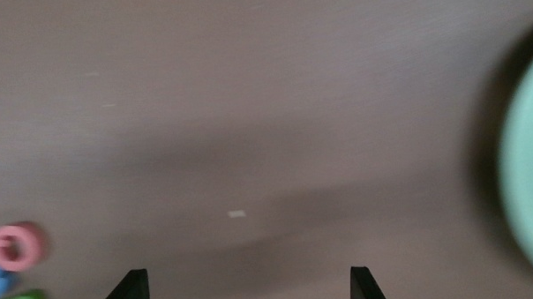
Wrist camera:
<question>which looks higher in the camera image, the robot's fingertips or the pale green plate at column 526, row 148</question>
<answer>In the camera image, the pale green plate at column 526, row 148 appears higher than the robot's fingertips.</answer>
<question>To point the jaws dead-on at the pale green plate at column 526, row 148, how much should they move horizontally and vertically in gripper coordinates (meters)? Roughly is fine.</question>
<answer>To center the pale green plate at column 526, row 148 on the tool axis, the gripper moves 0.16m to the right and 0.06m up.</answer>
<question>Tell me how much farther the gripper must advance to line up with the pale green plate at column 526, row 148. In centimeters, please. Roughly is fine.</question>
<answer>The approach depth from the fingertips to the pale green plate at column 526, row 148 is about 4cm.</answer>
